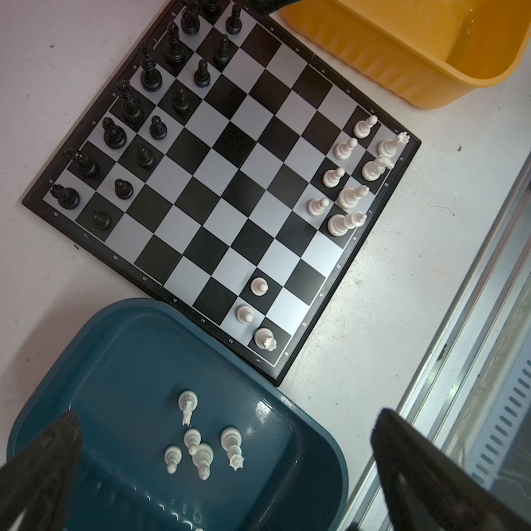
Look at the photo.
lateral and vertical TCP move to the board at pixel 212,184	0.3in to the left / 0.8in up
the teal tray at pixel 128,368 lateral position vs fingertips	3.4in to the left
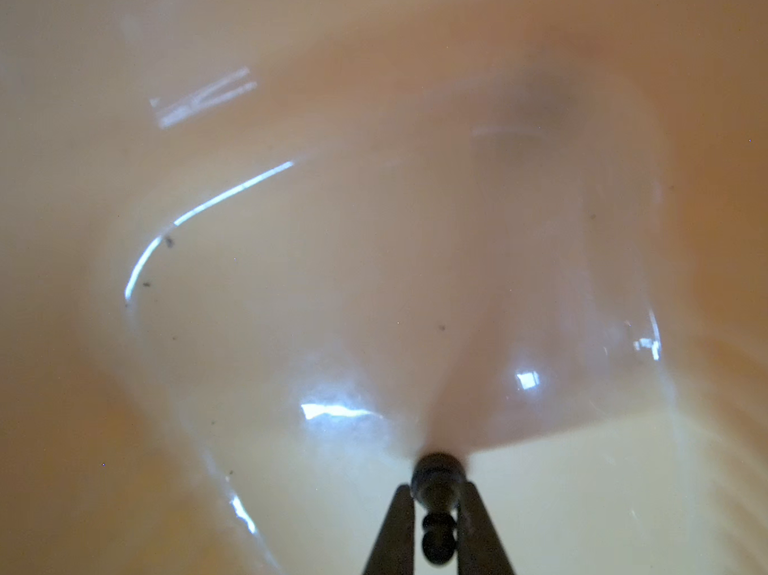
lateral and vertical TCP move to the black pawn at pixel 438,542	0.1in to the right / 0.2in down
